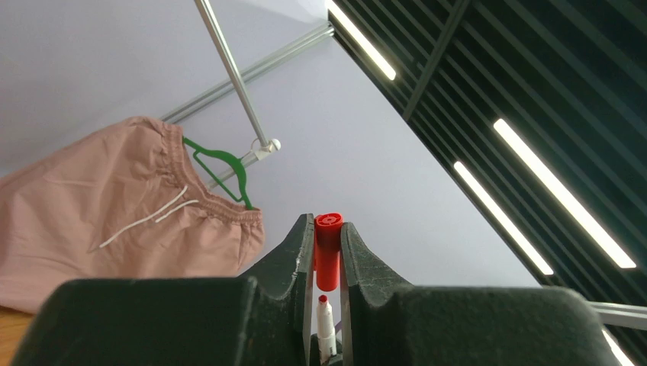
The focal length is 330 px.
How far is the surface at [423, 17] from where the picture was taken? I need it in inches. A rough figure will do. Don't use digits.
One hundred two inches.
How far is the surface at [527, 214] from where the picture was taken? I need it in inches. A rough figure will do. Don't use digits.
One hundred nineteen inches.
How far is the surface at [93, 20] from where the picture was taken? I need it in inches. A rough figure will do. Don't use digits.
Twenty-four inches.
